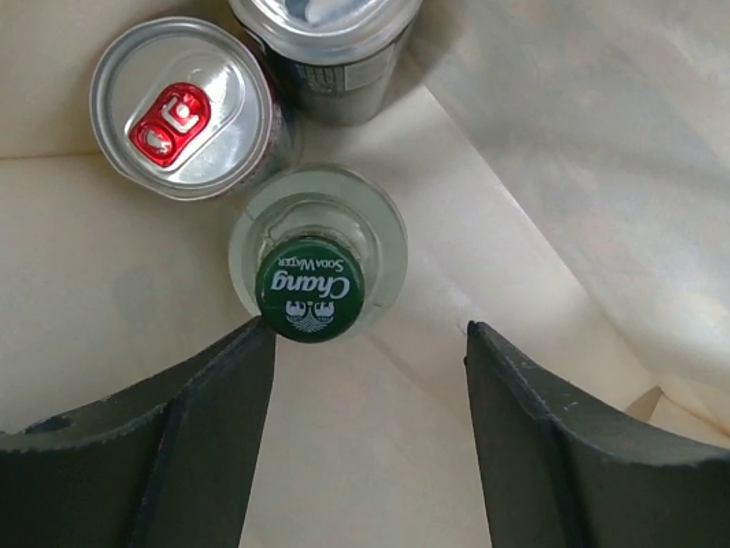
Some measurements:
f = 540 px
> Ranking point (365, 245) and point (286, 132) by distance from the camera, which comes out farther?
Point (286, 132).
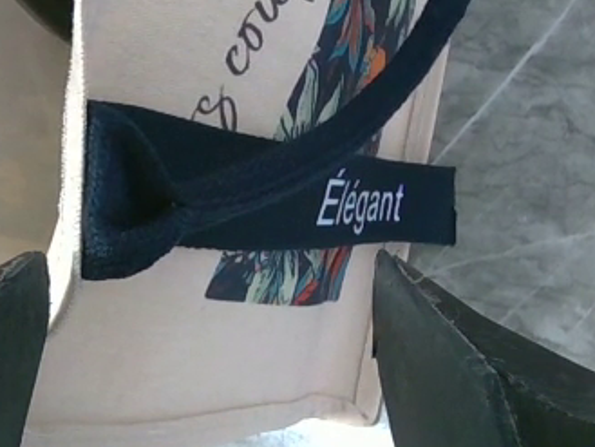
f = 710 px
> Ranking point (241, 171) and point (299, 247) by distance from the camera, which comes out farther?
Point (299, 247).
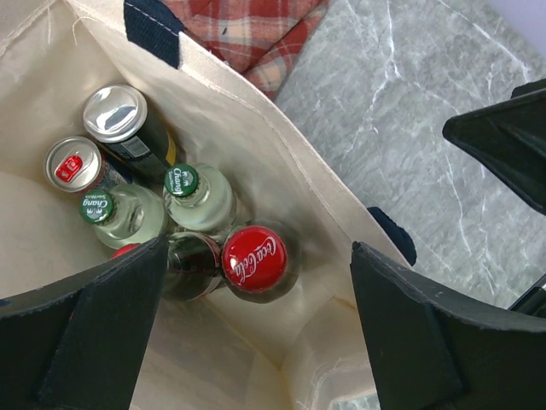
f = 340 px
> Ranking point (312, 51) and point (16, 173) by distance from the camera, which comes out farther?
Point (312, 51).
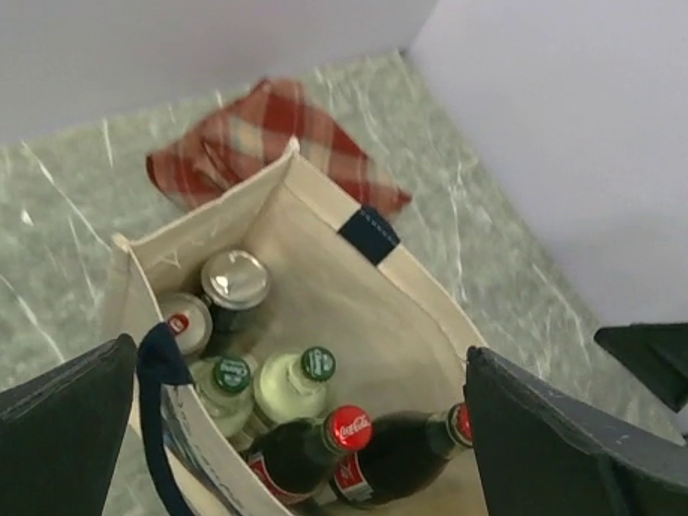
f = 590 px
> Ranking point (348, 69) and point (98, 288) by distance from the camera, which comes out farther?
Point (348, 69).
